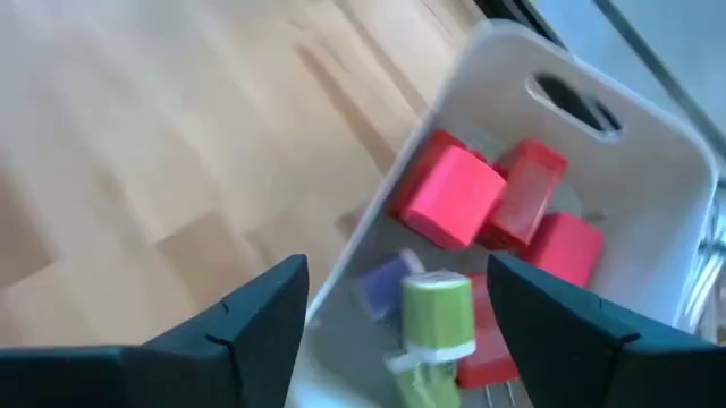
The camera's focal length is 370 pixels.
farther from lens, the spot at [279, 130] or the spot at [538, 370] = the spot at [279, 130]
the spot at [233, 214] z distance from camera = 21.6 cm
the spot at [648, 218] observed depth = 20.9 cm
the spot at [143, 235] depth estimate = 20.5 cm
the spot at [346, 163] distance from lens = 23.5 cm
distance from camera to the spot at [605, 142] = 21.1 cm
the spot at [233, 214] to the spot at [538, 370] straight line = 18.2 cm
